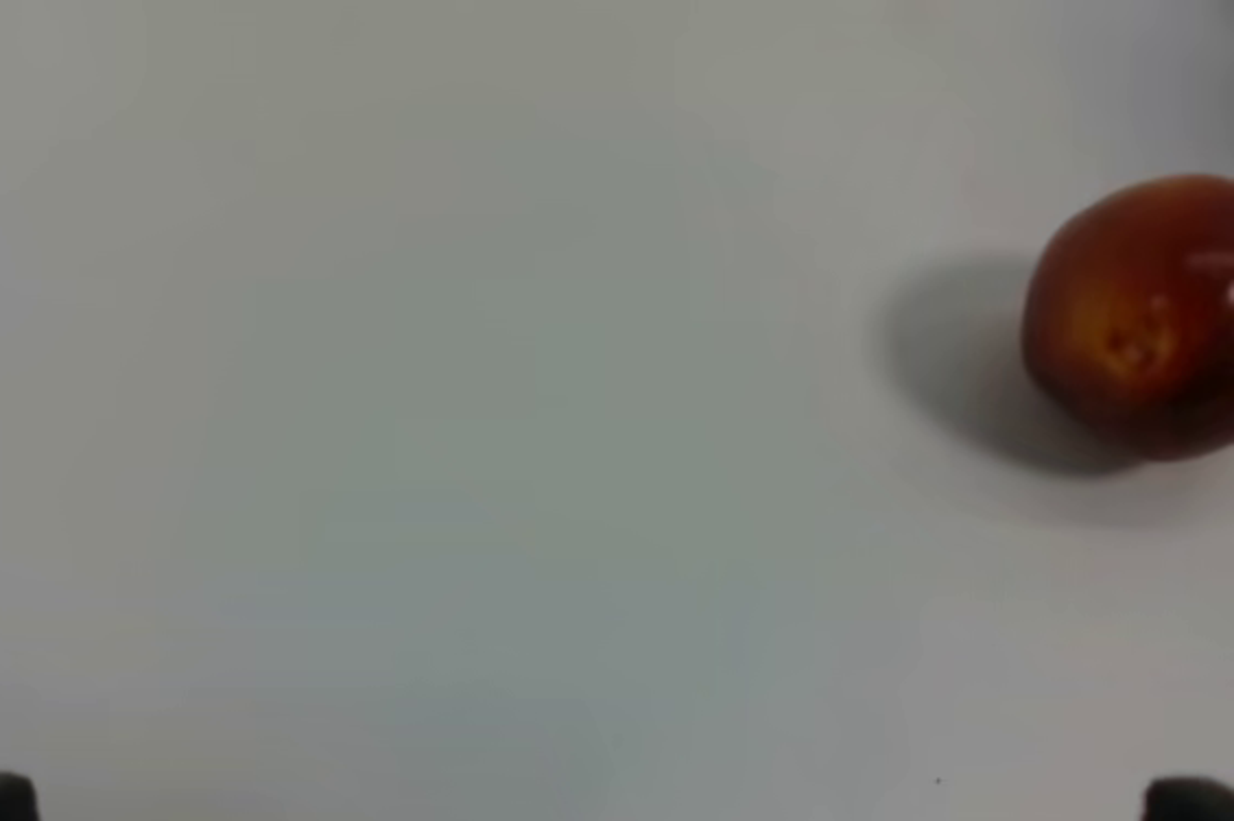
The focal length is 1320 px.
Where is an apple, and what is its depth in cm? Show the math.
Location: (1130, 304)
Edges: (1128, 188), (1128, 450)
Span in the image = 450 - 188 = 262 px
True span ≈ 7.2 cm
Depth = focal length × true span / span in the image = 1320 × 7.2 / 262 = 36.3 cm
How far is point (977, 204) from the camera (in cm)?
44.9
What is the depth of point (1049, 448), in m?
0.400
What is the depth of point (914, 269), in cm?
43.5
